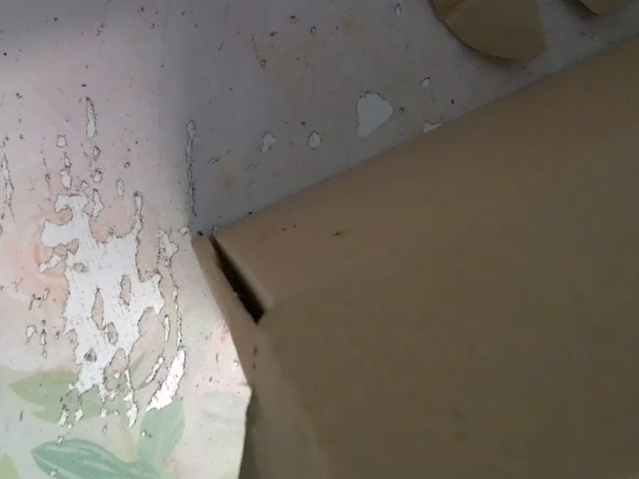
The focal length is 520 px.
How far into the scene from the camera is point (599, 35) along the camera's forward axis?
11.71 inches

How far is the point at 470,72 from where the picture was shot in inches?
10.97

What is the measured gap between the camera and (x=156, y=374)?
260 millimetres

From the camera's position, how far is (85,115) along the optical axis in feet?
0.731

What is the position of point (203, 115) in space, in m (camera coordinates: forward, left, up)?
(0.240, 0.056, 0.054)

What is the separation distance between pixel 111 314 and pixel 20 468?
0.086 metres

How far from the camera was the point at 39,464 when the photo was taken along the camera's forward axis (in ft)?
0.822

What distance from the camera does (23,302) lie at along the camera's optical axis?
23.1 centimetres

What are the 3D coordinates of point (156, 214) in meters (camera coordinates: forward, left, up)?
(0.243, 0.080, 0.011)

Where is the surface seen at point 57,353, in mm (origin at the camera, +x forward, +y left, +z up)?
(241, 128, -52)

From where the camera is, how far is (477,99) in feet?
0.928

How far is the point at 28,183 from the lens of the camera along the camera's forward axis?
22.1 cm

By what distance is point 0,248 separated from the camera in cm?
22.3
